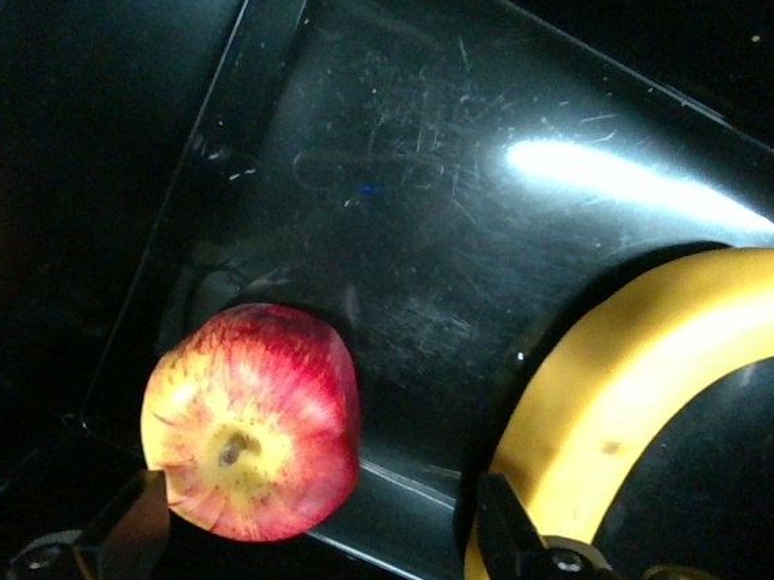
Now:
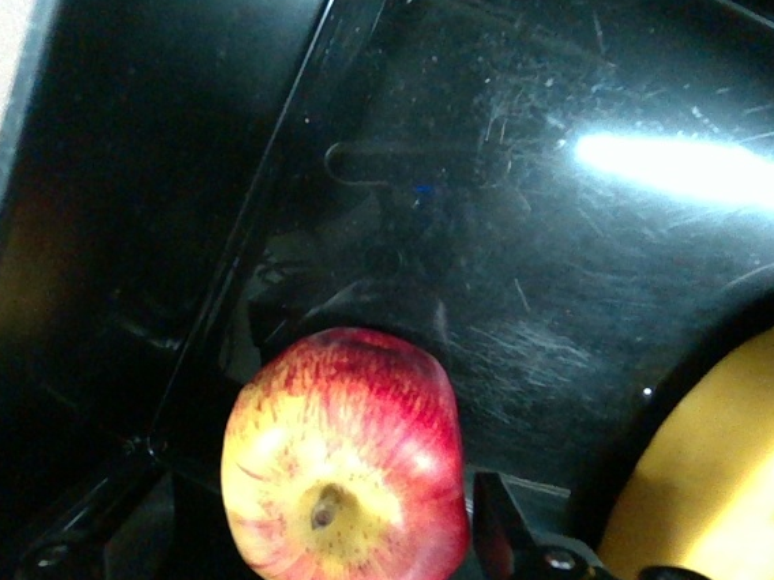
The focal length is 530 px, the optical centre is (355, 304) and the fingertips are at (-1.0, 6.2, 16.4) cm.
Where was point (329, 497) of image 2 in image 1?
[234, 440]
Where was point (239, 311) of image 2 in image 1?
[165, 295]
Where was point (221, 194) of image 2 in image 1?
[143, 186]
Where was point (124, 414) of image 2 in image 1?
[56, 389]
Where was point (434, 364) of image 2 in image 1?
[330, 332]
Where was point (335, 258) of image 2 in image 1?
[251, 245]
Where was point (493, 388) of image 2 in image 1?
[390, 357]
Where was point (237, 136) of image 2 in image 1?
[156, 134]
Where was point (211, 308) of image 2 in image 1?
[136, 293]
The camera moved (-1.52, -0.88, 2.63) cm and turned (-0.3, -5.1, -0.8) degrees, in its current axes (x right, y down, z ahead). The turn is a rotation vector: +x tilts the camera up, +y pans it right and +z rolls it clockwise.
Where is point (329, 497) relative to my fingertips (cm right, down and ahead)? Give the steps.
Same point in image 1: (234, 440)
Lens distortion: small
Corrected for the turn = (234, 440) rotated by (0.3, 5.1, 0.8) degrees = (281, 434)
Shift in y = 434 - 497 = -63 px
Pixels from centre = 434 - 304 = 130 px
Depth = (focal length × move down - pixels from centre × move ahead) / shift = (530 × (-0.88) - 130 × 2.63) / (-63) = (-466.4 - 341.9) / (-63) = -808.3 / (-63) = 12.8 cm
Right of the camera = (x - centre x) × depth / focal length = (329 - 355) × 12.8 / 530 = -0.6 cm
Down from the camera = (y - centre y) × depth / focal length = (497 - 304) × 12.8 / 530 = 4.7 cm
From the fingertips = (right, down, depth) - fingertips = (-0.6, 4.7, 12.8) - (-1.0, 6.2, 16.4) = (0.4, -1.5, -3.6) cm
Between the fingers? no
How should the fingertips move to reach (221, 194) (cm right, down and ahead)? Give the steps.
Same point in image 1: (143, 186)
Lens distortion: small
Corrected for the turn = (143, 186) rotated by (0.3, 5.1, 0.8) degrees = (197, 184)
Shift in x = 197 - 221 = -24 px
Pixels from centre = 197 - 355 = -158 px
Depth = (focal length × move right - pixels from centre × move ahead) / shift = (530 × (-1.52) - (-158) × 2.63) / (-24) = (-805.6 - (-415.54)) / (-24) = -390.06 / (-24) = 16.3 cm
Right of the camera = (x - centre x) × depth / focal length = (221 - 355) × 16.3 / 530 = -4.1 cm
Down from the camera = (y - centre y) × depth / focal length = (194 - 304) × 16.3 / 530 = -3.4 cm
From the fingertips = (right, down, depth) - fingertips = (-4.1, -3.4, 16.3) - (-1.0, 6.2, 16.4) = (-3.1, -9.6, -0.1) cm
Between the fingers? no
